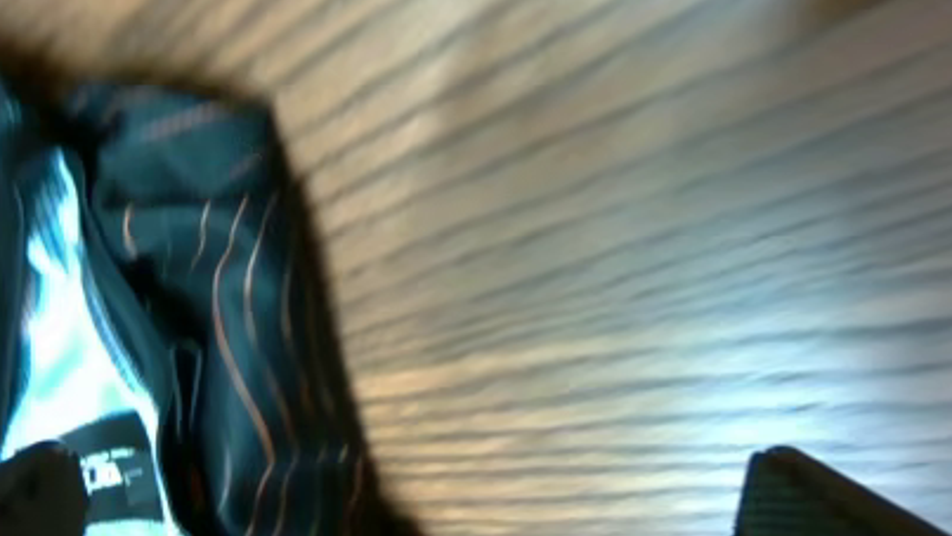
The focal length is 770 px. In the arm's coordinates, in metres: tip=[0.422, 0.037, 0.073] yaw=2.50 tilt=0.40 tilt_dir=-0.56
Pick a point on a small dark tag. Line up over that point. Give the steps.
Small dark tag: pixel (112, 445)
Where the gripper would land: (562, 212)
Gap right in the picture ≈ -0.110 m
Gap up in the picture ≈ -0.080 m
Picture right, in the arm's axes = (cos(yaw), sin(yaw)) = (cos(2.50), sin(2.50)) = (-0.801, 0.598)
Picture up, in the arm's axes = (-sin(yaw), cos(yaw)) = (-0.598, -0.801)
Move = gap right * picture right + gap up * picture up = -0.110 * (-0.801, 0.598) + (-0.080) * (-0.598, -0.801) = (0.136, -0.002) m
New position = tip + move = (0.422, 0.037) + (0.136, -0.002) = (0.558, 0.035) m
Length of the move = sqrt(0.136^2 + (-0.002)^2) = 0.136 m
Lined up before the move (within 0.02 m)? 0.136 >= 0.02, so no
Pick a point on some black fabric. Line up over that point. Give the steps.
Black fabric: pixel (194, 220)
Where the gripper would land: (562, 212)
Gap right in the picture ≈ -0.084 m
Gap up in the picture ≈ -0.013 m
Picture right, in the arm's axes = (cos(yaw), sin(yaw)) = (cos(2.50), sin(2.50)) = (-0.801, 0.598)
Picture up, in the arm's axes = (-sin(yaw), cos(yaw)) = (-0.598, -0.801)
Move = gap right * picture right + gap up * picture up = -0.084 * (-0.801, 0.598) + (-0.013) * (-0.598, -0.801) = (0.075, -0.040) m
New position = tip + move = (0.422, 0.037) + (0.075, -0.040) = (0.497, -0.003) m
Length of the move = sqrt(0.075^2 + (-0.040)^2) = 0.085 m
Lined up before the move (within 0.02 m)? 0.085 >= 0.02, so no
